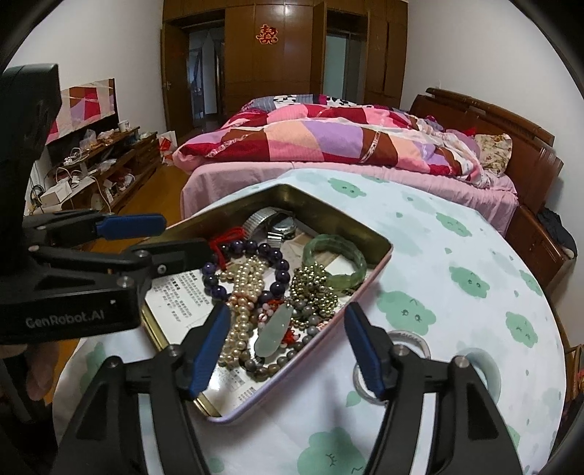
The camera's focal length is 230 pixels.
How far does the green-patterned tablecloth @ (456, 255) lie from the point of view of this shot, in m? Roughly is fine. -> around 0.24 m
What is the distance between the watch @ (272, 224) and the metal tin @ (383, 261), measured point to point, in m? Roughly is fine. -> around 0.13 m
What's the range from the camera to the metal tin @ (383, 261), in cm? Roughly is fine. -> around 17 cm
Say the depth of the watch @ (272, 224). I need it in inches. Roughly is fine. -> around 10 in
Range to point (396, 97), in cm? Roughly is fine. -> around 256 cm
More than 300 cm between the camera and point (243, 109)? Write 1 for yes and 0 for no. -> 0
